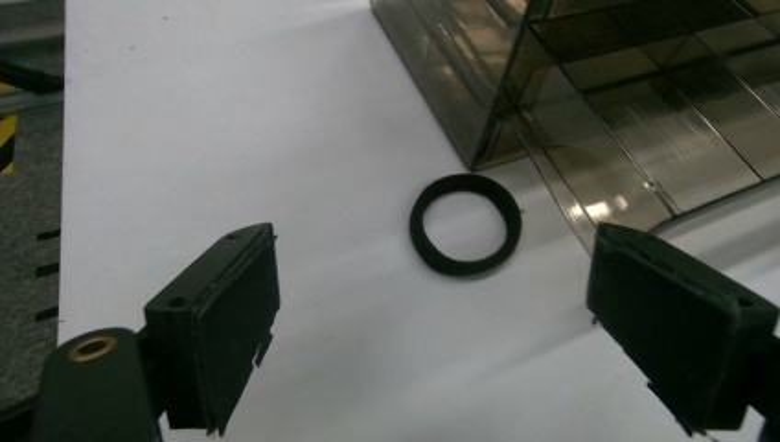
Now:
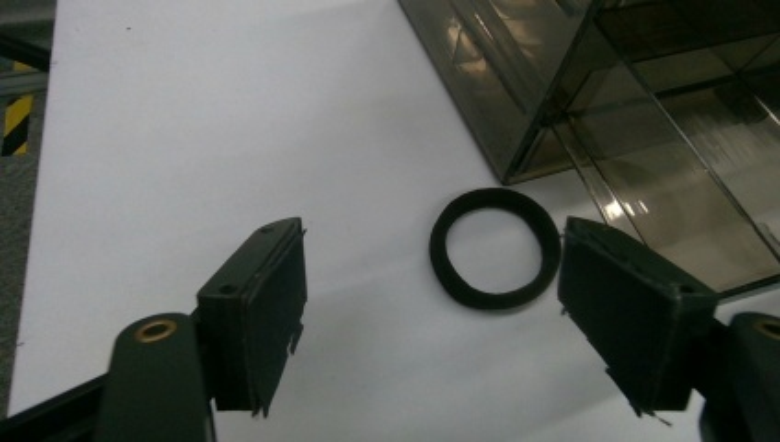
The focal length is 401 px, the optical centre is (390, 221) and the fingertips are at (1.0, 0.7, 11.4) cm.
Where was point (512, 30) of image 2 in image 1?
[471, 38]
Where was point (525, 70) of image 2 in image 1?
[483, 73]
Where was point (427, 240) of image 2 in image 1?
[407, 221]
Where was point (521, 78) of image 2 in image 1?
[480, 79]
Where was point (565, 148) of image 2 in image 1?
[520, 138]
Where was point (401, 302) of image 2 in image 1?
[386, 274]
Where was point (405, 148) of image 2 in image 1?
[384, 144]
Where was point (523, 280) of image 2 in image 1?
[491, 250]
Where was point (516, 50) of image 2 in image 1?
[475, 56]
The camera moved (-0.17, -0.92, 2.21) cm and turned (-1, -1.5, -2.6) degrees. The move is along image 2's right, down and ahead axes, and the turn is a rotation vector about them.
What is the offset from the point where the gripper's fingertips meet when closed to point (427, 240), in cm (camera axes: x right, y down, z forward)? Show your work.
In image 1: (407, 221)
Lens distortion: small
With the camera's turn undone = (407, 221) rotated by (1, 1.5, 2.6) degrees = (418, 215)
Shift in y = 215 - 240 = -25 px
Pixels from centre = 215 - 221 = -6 px
Depth = (focal length * move down - pixels from centre * move ahead) / shift = (401 * (-0.92) - (-6) * 2.21) / (-25) = (-368.92 - (-13.26)) / (-25) = -355.66 / (-25) = 14.2 cm
Right of the camera = (x - centre x) * depth / focal length = (427 - 390) * 14.2 / 401 = 1.3 cm
Down from the camera = (y - centre y) * depth / focal length = (240 - 221) * 14.2 / 401 = 0.7 cm
From the fingertips = (right, down, depth) - fingertips = (1.3, 0.7, 14.2) - (1.0, 0.7, 11.4) = (0.3, 0.0, 2.8) cm
Between the fingers? no
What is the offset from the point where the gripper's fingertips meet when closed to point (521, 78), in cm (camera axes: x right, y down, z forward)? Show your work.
In image 1: (480, 79)
Lens distortion: small
With the camera's turn undone = (480, 79) rotated by (1, 1.5, 2.6) degrees = (498, 75)
Shift in x = 498 - 521 = -23 px
Pixels from centre = 498 - 390 = 108 px
Depth = (focal length * move right - pixels from centre * move ahead) / shift = (401 * (-0.17) - 108 * 2.21) / (-23) = (-68.17 - 238.68) / (-23) = -306.85 / (-23) = 13.3 cm
Right of the camera = (x - centre x) * depth / focal length = (521 - 390) * 13.3 / 401 = 4.3 cm
Down from the camera = (y - centre y) * depth / focal length = (78 - 221) * 13.3 / 401 = -4.7 cm
From the fingertips = (right, down, depth) - fingertips = (4.3, -4.7, 13.3) - (1.0, 0.7, 11.4) = (3.3, -5.4, 1.9) cm
Between the fingers? no
